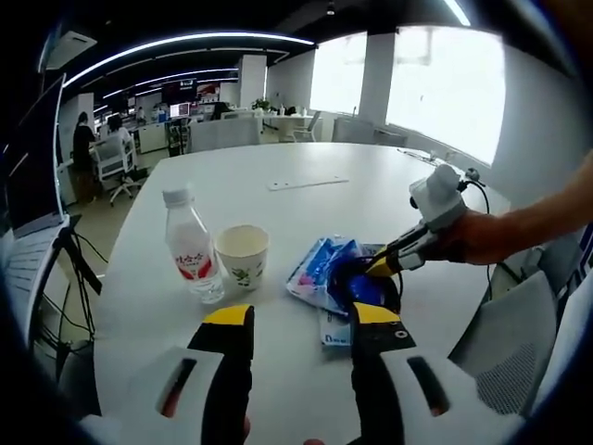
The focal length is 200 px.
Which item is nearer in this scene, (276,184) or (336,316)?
(336,316)

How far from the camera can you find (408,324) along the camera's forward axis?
0.233 m

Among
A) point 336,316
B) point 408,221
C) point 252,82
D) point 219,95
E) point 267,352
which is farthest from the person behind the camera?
point 219,95

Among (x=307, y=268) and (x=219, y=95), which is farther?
(x=219, y=95)

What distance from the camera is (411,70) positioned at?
185.1 cm

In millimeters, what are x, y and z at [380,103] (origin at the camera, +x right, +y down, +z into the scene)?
(1222, -1844, 2486)

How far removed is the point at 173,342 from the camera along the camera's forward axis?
179mm

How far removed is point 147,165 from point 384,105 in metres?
4.516

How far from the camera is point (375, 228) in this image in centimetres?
44.0

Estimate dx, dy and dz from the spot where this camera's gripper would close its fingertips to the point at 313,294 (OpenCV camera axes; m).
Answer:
(0.018, 0.048, 0.127)

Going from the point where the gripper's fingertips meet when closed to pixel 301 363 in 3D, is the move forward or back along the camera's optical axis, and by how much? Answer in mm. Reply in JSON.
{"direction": "forward", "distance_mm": 64}

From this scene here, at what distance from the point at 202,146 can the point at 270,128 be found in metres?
5.239

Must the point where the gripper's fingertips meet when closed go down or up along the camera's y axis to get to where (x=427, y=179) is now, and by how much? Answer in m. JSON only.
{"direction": "up", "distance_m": 0.102}

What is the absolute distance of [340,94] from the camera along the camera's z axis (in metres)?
3.304

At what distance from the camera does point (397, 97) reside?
2.248 metres

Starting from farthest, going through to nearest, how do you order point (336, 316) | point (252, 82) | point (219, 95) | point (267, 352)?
point (219, 95)
point (252, 82)
point (336, 316)
point (267, 352)

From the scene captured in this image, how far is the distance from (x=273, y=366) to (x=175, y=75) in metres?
7.308

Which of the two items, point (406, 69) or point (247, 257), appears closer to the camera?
point (247, 257)

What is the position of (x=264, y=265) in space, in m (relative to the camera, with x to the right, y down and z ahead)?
(-0.053, 0.063, 0.268)

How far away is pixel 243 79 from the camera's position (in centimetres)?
449.4

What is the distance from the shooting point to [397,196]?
620mm

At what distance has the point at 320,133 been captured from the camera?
12.701ft

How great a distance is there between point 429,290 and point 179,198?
0.403m

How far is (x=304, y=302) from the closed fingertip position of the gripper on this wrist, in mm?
158

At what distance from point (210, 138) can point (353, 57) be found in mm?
3477

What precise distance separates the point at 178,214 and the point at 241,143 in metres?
1.088

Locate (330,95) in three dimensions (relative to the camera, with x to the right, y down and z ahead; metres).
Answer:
(0.602, -2.710, 3.549)
